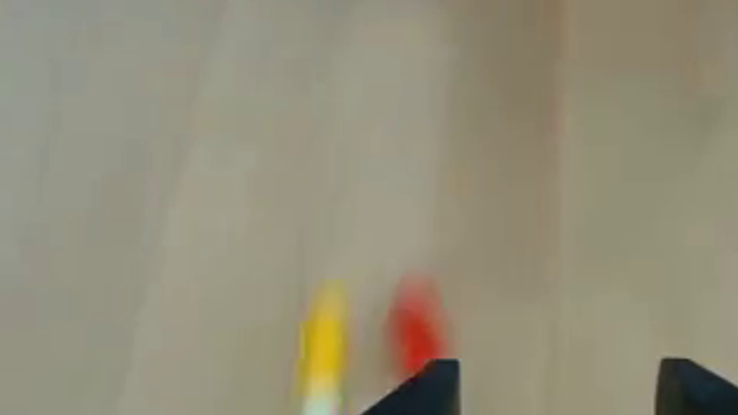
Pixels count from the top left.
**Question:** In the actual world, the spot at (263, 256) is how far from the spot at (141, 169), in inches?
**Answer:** Approx. 2.2 inches.

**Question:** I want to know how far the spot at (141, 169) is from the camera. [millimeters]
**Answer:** Approx. 284 millimeters.

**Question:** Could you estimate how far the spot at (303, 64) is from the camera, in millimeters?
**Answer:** Approx. 310 millimeters.

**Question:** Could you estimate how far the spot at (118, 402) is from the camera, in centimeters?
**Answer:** Approx. 24.3 centimeters.

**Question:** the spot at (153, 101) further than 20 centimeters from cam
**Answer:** Yep.

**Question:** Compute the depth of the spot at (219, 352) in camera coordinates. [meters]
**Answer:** Approx. 0.252 meters.

